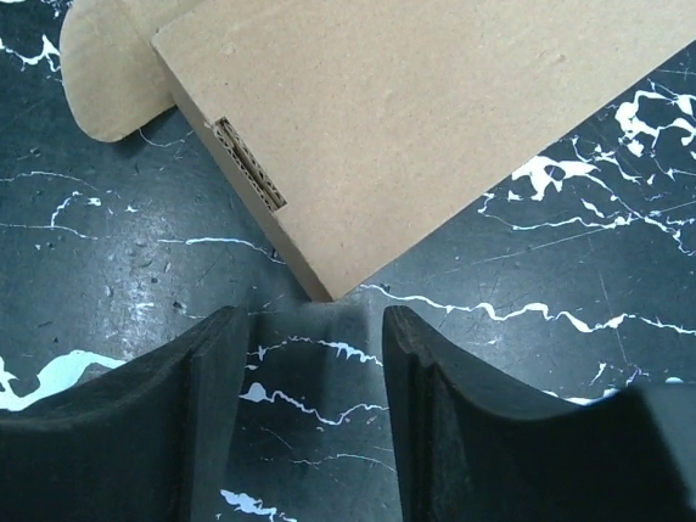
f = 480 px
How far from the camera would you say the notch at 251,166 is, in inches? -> 5.3
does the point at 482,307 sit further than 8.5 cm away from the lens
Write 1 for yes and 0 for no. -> 1
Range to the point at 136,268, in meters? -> 0.175
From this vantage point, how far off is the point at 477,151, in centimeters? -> 14.4
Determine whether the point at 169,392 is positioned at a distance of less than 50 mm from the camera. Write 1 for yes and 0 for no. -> 0
